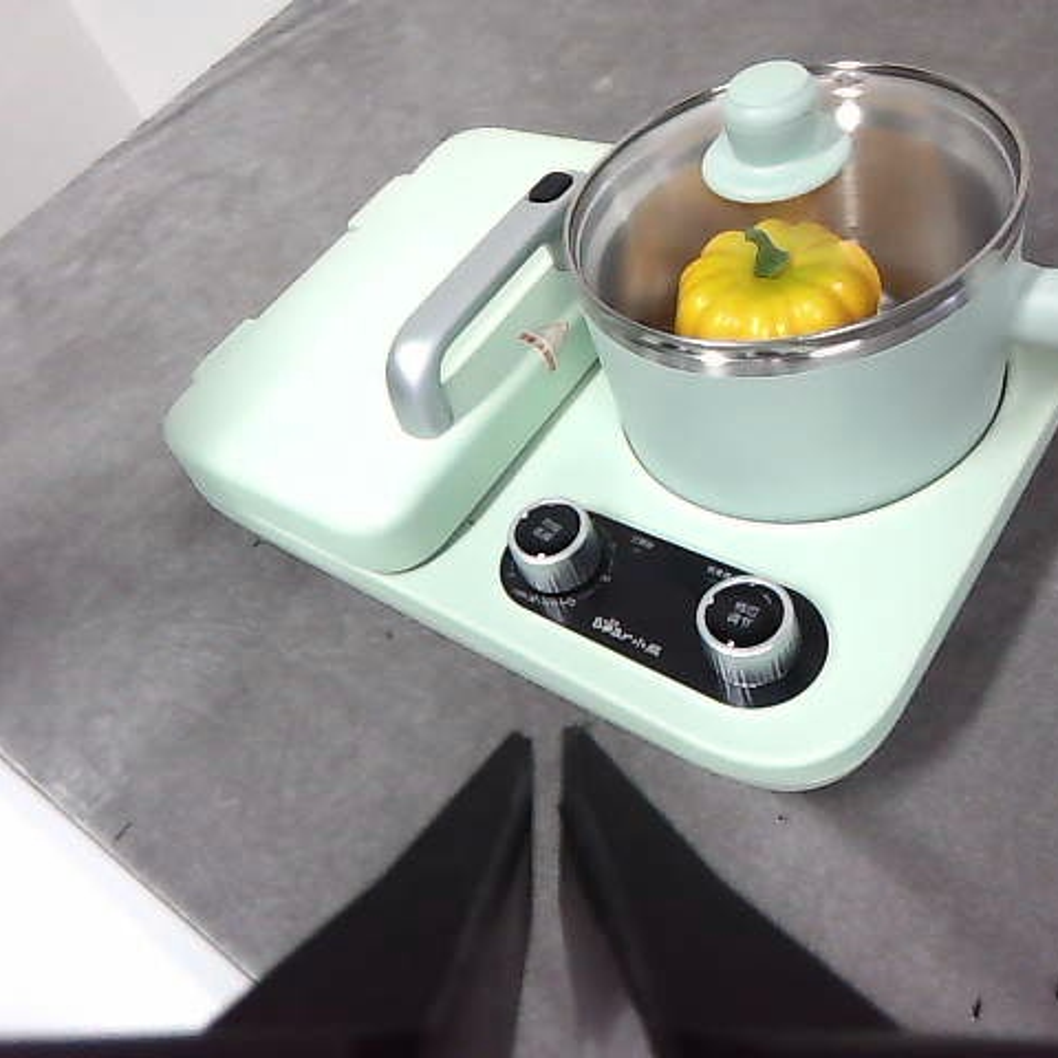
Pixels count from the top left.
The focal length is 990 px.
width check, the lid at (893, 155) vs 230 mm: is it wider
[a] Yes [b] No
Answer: [b] No
